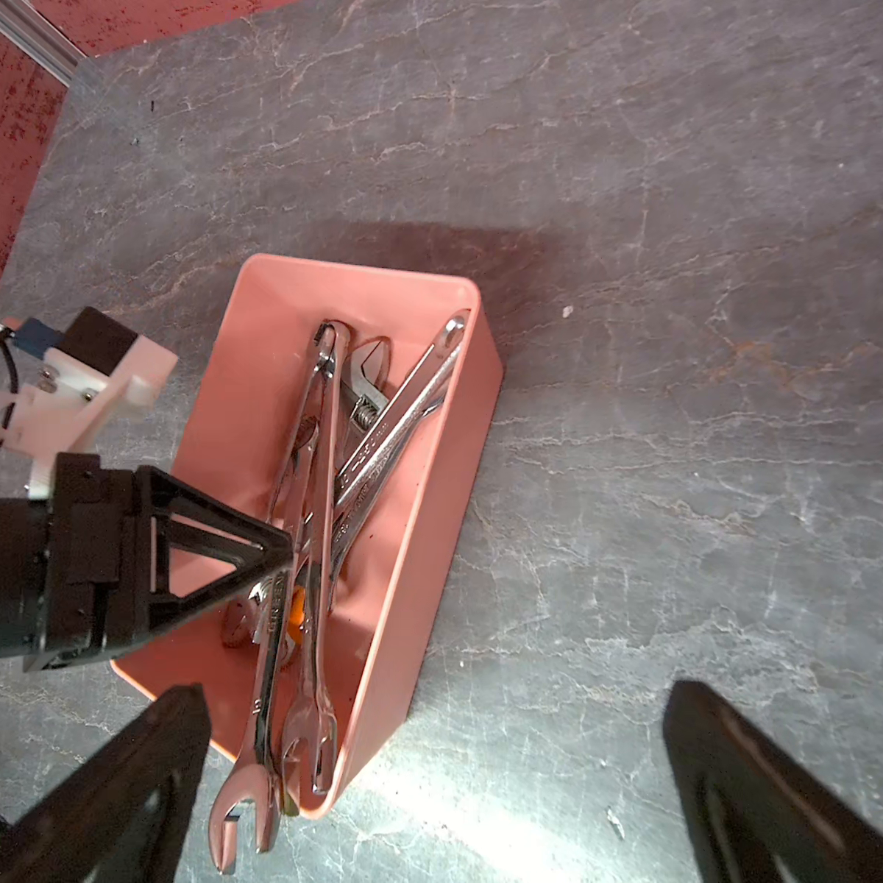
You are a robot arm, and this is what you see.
Q: Which side of the fingers is the salmon-pink storage box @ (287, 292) on, and how far over?
(1) 0.092 m right (2) 0.092 m left
A: 2
Q: How far ahead of your fingertips is the salmon-pink storage box, counting only the way the gripper faces?
(1) 0.147 m (2) 0.766 m (3) 0.255 m (4) 0.442 m
A: 3
Q: Vertical misalignment, gripper frame, to the salmon-pink storage box: how much and which way?
(1) 0.022 m down (2) 0.022 m up
A: 2
